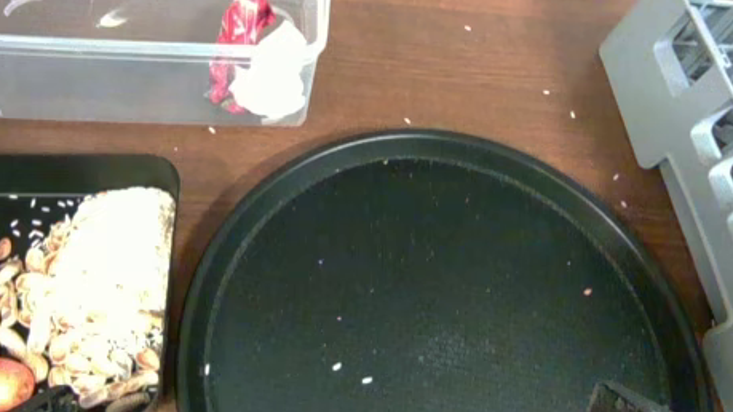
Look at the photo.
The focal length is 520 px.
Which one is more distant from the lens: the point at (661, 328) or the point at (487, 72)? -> The point at (487, 72).
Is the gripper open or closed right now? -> Open, with its tips far apart
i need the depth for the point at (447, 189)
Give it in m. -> 0.432 metres.
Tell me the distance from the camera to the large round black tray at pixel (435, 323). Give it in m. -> 0.373 metres.
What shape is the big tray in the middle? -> Round
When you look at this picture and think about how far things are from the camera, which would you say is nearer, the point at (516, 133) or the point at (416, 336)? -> The point at (416, 336).
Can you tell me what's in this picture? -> A mostly empty black tray sits on a brown wooden surface, with a dark container of nuts and pale grains to the left, a clear plastic bin holding crumpled red and white items above, and part of a grey plastic crate-like object to the right.
